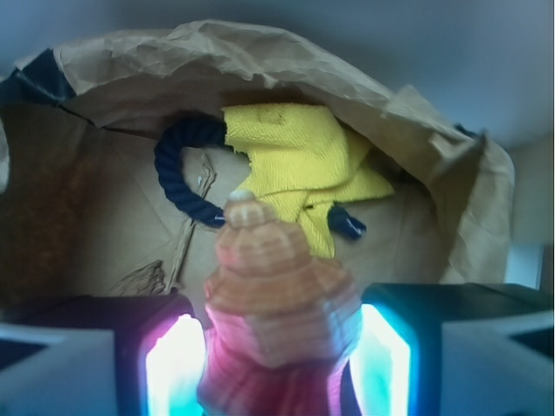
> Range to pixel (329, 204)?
18.2 cm.
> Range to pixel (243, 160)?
21.7 cm.
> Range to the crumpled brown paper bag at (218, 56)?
12.1 cm.
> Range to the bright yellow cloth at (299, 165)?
17.8 cm.
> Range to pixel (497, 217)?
9.3 cm.
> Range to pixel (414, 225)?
19.3 cm.
